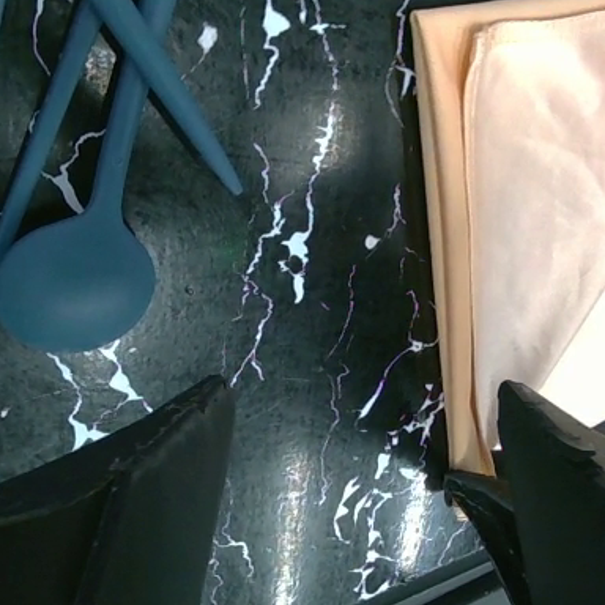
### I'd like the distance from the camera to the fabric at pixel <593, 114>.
Around 26.9 cm.

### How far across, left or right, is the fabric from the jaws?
9.6 cm to the right.

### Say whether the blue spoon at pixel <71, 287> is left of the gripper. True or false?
True.

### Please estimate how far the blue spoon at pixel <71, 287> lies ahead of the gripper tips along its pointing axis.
Around 2.9 cm.

